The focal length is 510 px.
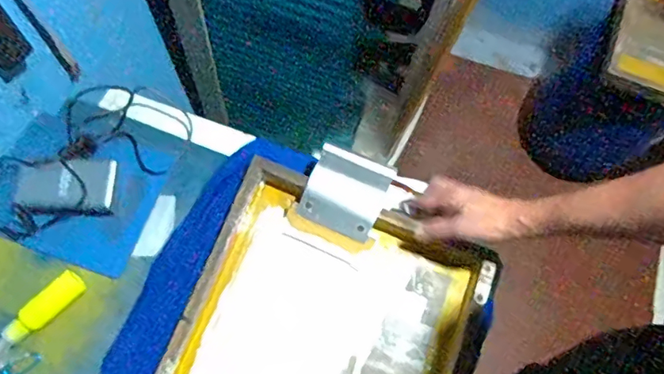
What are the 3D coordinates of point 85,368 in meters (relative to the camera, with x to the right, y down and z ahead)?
(-0.304, 0.224, 0.636)

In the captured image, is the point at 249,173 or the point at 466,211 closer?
the point at 466,211

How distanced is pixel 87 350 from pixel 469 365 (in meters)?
0.480

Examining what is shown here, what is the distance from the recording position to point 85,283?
672 millimetres

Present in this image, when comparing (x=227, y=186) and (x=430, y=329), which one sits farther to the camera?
(x=227, y=186)

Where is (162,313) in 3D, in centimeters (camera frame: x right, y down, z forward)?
(-22.5, 16.8, 68.2)

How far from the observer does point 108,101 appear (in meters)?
0.766

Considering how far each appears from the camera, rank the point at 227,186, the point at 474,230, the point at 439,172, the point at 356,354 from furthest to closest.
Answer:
1. the point at 439,172
2. the point at 227,186
3. the point at 356,354
4. the point at 474,230

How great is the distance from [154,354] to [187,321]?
0.247ft

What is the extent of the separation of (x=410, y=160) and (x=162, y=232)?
0.945 metres

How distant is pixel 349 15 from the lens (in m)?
0.787

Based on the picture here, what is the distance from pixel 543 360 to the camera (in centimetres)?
62.3

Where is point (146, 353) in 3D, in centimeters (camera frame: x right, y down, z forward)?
(-23.8, 21.3, 66.0)

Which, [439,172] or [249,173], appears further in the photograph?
[439,172]

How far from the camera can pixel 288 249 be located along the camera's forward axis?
694 mm

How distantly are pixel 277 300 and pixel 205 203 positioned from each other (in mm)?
172

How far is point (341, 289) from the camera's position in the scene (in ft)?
2.253

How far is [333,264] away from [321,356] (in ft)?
0.394

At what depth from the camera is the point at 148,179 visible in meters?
0.722

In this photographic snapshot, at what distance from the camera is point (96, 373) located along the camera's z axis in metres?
0.633

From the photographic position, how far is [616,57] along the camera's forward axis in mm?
1031

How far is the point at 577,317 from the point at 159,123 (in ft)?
2.033

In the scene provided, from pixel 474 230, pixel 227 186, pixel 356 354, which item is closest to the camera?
pixel 474 230
